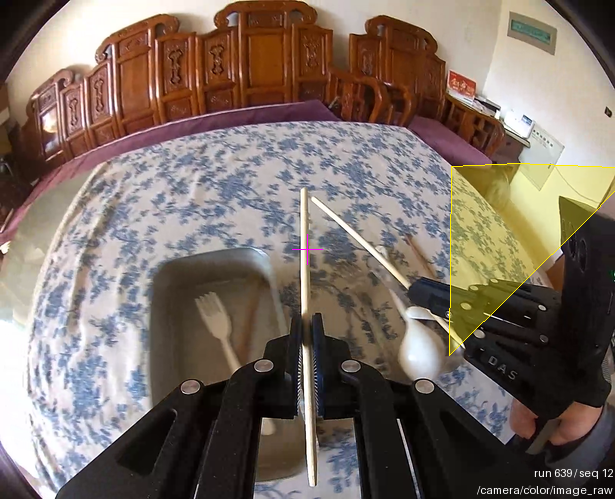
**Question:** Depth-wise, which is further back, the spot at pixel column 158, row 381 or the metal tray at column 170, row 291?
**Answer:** Looks like the metal tray at column 170, row 291.

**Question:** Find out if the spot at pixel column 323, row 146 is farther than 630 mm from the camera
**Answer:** No

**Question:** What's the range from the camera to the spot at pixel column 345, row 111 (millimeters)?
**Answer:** Its depth is about 894 mm.

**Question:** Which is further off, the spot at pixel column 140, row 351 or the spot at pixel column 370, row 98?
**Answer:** Looks like the spot at pixel column 370, row 98.

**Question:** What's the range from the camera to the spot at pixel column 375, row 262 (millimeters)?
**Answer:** Close to 298 mm.

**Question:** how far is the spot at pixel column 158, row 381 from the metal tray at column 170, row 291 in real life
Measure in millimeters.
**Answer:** Estimated: 101 mm.

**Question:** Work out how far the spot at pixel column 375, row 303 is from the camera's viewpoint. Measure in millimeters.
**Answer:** The camera is 262 mm from the spot at pixel column 375, row 303.

